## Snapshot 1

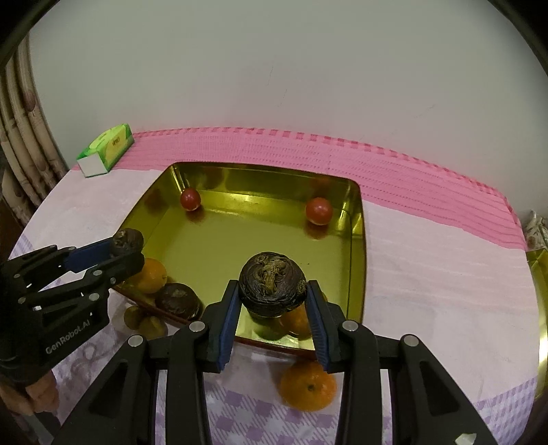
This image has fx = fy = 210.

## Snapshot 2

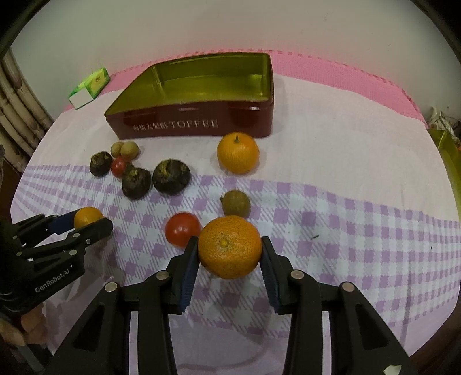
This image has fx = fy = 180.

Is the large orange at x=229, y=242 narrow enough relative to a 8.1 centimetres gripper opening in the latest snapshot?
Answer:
Yep
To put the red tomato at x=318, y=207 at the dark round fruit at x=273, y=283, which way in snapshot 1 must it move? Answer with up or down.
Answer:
Down
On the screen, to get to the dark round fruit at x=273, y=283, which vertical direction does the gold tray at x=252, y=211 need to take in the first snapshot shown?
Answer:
Down
